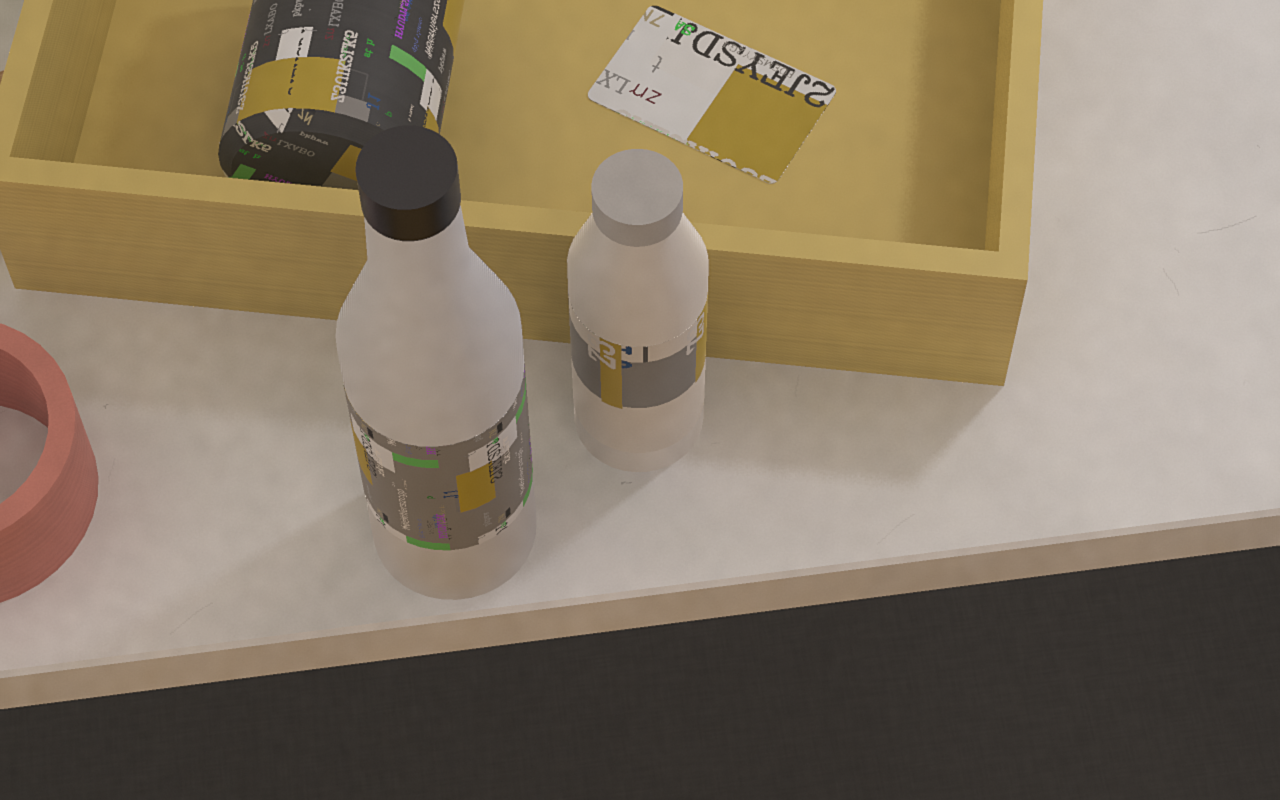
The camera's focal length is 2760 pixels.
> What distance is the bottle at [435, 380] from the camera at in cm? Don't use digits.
Eighty-seven centimetres
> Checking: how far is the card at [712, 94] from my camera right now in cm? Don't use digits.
One hundred ten centimetres
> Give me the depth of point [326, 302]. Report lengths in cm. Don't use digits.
One hundred four centimetres
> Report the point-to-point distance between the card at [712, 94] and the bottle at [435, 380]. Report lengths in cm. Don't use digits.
Twenty-eight centimetres
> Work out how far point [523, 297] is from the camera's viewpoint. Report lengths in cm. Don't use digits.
One hundred two centimetres
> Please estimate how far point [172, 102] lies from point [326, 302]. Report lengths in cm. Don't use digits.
Twelve centimetres
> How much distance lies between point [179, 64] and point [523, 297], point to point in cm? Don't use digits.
Nineteen centimetres
